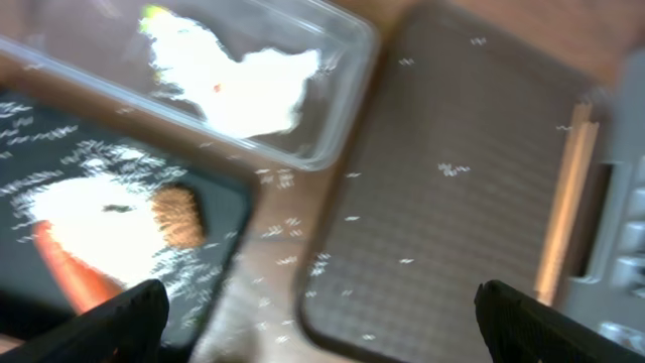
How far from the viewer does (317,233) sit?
0.347 metres

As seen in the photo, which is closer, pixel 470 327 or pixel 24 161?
pixel 24 161

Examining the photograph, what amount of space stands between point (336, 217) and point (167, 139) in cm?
19.0

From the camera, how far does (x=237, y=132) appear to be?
310 millimetres

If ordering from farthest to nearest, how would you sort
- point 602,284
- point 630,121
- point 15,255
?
point 630,121
point 602,284
point 15,255

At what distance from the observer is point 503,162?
0.389 m

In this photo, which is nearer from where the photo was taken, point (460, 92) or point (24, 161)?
point (24, 161)

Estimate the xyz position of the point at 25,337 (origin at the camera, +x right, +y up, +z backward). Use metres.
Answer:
(-0.271, -0.141, -0.294)

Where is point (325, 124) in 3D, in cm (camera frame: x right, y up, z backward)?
(0.0, 5.9, -33.9)

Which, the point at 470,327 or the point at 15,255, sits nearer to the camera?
the point at 15,255

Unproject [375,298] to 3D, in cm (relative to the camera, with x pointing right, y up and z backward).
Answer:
(5.4, -12.6, -35.3)

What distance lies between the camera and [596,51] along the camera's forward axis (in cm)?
42.6

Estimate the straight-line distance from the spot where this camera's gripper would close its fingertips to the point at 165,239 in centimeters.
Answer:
25.5

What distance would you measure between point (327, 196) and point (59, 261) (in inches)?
10.07

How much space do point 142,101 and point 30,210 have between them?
5.71 inches

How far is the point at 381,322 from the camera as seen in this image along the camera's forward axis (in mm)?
353

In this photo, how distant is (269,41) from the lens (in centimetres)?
34.7

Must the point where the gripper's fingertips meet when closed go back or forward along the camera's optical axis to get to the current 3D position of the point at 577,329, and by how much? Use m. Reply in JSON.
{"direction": "back", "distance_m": 0.030}

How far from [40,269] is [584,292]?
1.843ft

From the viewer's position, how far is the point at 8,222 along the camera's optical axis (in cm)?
29.9

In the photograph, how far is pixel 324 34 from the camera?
29.7 cm

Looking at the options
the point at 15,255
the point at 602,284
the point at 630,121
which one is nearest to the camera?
the point at 15,255

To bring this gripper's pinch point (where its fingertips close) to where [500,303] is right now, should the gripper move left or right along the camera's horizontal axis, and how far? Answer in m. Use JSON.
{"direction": "right", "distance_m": 0.047}

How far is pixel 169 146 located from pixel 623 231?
0.491 m

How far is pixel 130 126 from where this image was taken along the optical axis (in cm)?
32.3

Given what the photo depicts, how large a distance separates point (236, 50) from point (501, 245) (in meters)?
0.369

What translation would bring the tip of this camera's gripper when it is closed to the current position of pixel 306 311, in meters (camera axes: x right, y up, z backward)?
(-0.018, -0.101, -0.245)
